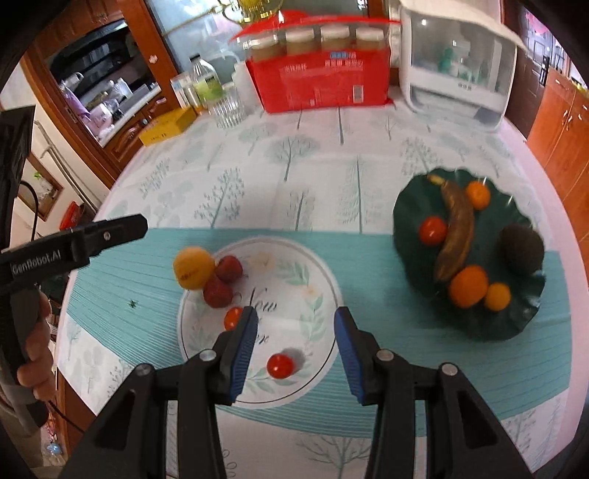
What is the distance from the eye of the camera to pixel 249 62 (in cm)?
31.8

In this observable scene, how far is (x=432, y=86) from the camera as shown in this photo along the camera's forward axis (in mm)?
285

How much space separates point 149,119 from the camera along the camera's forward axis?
1.19 m

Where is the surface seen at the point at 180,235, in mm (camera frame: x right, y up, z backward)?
(-181, 29, -320)

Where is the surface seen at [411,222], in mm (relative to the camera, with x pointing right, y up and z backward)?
(134, 36, -234)

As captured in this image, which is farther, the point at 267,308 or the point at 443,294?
the point at 267,308

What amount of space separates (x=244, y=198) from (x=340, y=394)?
11.31 inches

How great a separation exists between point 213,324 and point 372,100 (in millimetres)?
508

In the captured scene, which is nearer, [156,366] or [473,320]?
[473,320]

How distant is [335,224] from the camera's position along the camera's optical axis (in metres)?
0.28

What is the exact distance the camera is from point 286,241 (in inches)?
10.89

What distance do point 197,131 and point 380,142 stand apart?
45.0 cm

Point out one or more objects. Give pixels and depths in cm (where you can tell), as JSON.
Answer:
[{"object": "brown banana", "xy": [454, 228], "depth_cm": 20.2}, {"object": "white floral plate", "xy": [295, 273], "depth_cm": 25.5}, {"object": "dark green plate", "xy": [490, 324]}, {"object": "dark avocado", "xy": [522, 249]}, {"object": "orange", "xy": [192, 272], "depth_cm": 22.9}]

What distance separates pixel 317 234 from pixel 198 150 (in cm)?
35.6

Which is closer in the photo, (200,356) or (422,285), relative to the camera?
(200,356)

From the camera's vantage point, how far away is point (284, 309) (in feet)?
0.78

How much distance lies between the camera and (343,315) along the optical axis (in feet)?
0.36

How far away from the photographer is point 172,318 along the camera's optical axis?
10.08 inches
